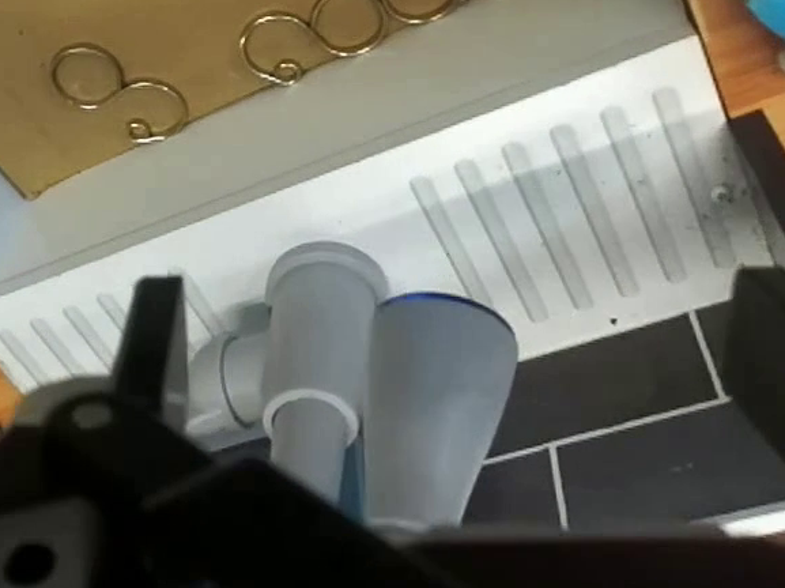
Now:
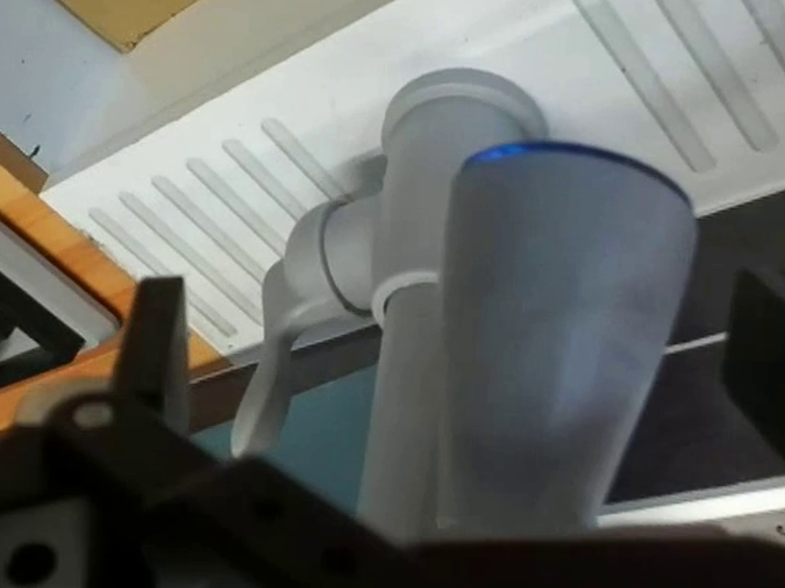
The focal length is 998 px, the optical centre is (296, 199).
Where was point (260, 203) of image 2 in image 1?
hidden
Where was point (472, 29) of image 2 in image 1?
[345, 213]
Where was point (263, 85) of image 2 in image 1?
[176, 238]
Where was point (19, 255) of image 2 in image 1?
out of view
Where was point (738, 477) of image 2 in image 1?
hidden
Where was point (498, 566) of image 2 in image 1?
on the gripper
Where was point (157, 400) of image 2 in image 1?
on the gripper
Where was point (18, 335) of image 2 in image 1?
out of view
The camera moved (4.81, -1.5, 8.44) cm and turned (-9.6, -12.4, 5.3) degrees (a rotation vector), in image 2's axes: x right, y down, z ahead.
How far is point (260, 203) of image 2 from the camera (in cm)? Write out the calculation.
Same point in image 1: hidden, so can't triangulate
Estimated depth ≈ 36.0 cm
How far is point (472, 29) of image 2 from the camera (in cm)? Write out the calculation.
Same point in image 1: (345, 213)
Lens distortion: small
With the camera's turn undone = (345, 213) rotated by (9.6, 12.4, -5.3) degrees = (563, 26)
Disparity in x = 563 - 472 = 91 px
Pixels from centre = 563 - 296 = 267 px
Depth = (focal length × move right - pixels from centre × move ahead) / disparity = (998 × 4.81 - 267 × 8.44) / 91 = (4800.38 - 2253.48) / 91 = 2546.9 / 91 = 28.0 cm
